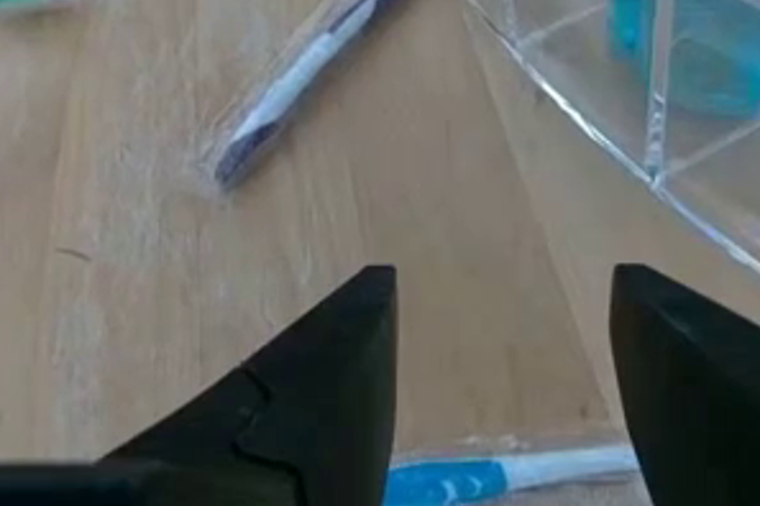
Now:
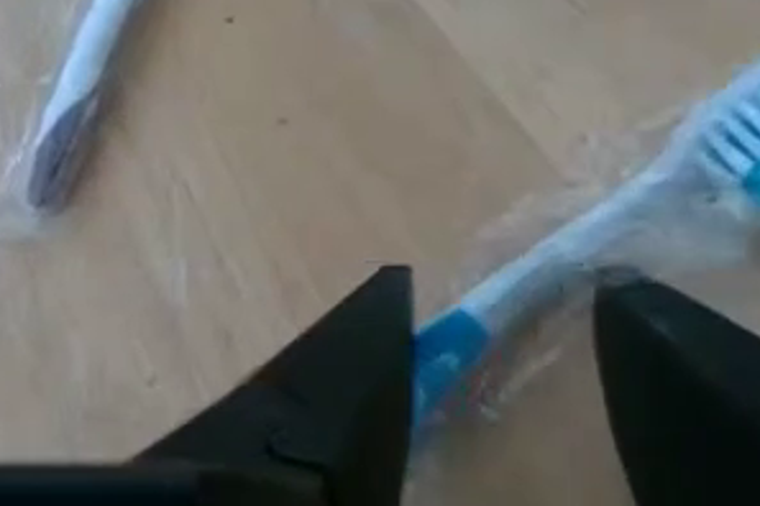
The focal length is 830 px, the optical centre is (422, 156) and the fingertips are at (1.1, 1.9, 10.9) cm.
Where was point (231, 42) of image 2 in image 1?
[382, 126]
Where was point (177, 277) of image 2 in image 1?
[304, 267]
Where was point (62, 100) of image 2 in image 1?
[259, 118]
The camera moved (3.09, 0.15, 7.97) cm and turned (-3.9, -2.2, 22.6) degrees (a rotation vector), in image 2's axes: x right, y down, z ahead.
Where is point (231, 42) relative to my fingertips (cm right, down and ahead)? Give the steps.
Same point in image 1: (382, 126)
Lens distortion: small
With the camera's turn undone = (382, 126) rotated by (3.9, 2.2, -22.6) degrees = (393, 82)
Disparity in x = 393 - 231 = 162 px
Pixels from centre = 393 - 422 = -29 px
Depth = (focal length * move right - pixels from centre * move ahead) / disparity = (830 * 3.09 - (-29) * 7.97) / 162 = (2564.7 - (-231.13)) / 162 = 2795.83 / 162 = 17.3 cm
Right of the camera = (x - centre x) * depth / focal length = (231 - 422) * 17.3 / 830 = -4.0 cm
Down from the camera = (y - centre y) * depth / focal length = (42 - 156) * 17.3 / 830 = -2.4 cm
From the fingertips = (right, down, depth) - fingertips = (-4.0, -2.4, 17.3) - (1.1, 1.9, 10.9) = (-5.1, -4.3, 6.4) cm
Between the fingers? no
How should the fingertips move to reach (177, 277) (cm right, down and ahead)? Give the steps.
Same point in image 1: (304, 267)
Lens distortion: small
With the camera's turn undone = (304, 267) rotated by (3.9, 2.2, -22.6) degrees = (376, 241)
Disparity in x = 376 - 177 = 199 px
Pixels from centre = 376 - 422 = -46 px
Depth = (focal length * move right - pixels from centre * move ahead) / disparity = (830 * 3.09 - (-46) * 7.97) / 199 = (2564.7 - (-366.62)) / 199 = 2931.32 / 199 = 14.7 cm
Right of the camera = (x - centre x) * depth / focal length = (177 - 422) * 14.7 / 830 = -4.3 cm
Down from the camera = (y - centre y) * depth / focal length = (277 - 156) * 14.7 / 830 = 2.1 cm
From the fingertips = (right, down, depth) - fingertips = (-4.3, 2.1, 14.7) - (1.1, 1.9, 10.9) = (-5.4, 0.2, 3.8) cm
Between the fingers? no
